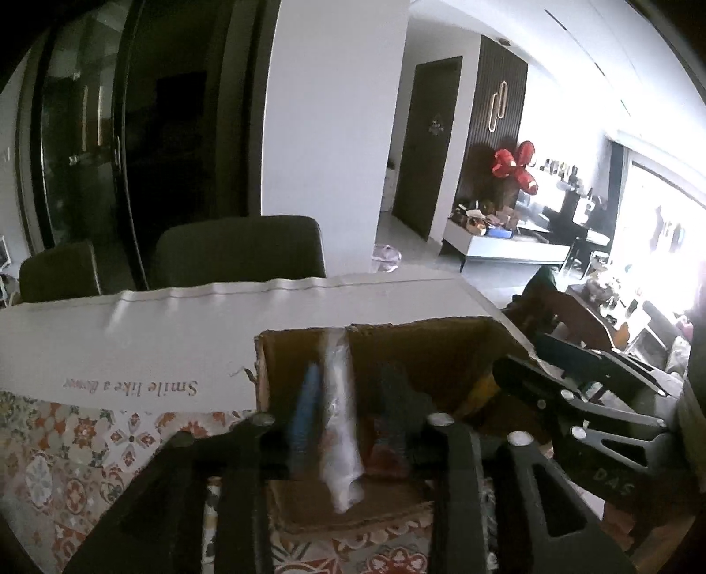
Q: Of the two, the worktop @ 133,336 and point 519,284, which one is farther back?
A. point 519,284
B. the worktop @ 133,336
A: A
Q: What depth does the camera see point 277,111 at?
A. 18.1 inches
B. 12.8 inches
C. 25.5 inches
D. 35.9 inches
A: D
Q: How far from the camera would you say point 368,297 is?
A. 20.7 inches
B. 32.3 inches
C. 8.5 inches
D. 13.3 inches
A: A
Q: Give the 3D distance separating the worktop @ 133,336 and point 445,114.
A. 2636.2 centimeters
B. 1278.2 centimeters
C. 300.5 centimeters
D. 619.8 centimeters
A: C
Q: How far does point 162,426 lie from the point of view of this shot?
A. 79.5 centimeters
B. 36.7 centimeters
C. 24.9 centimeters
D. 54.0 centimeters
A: C
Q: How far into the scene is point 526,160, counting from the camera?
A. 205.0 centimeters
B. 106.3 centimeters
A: A
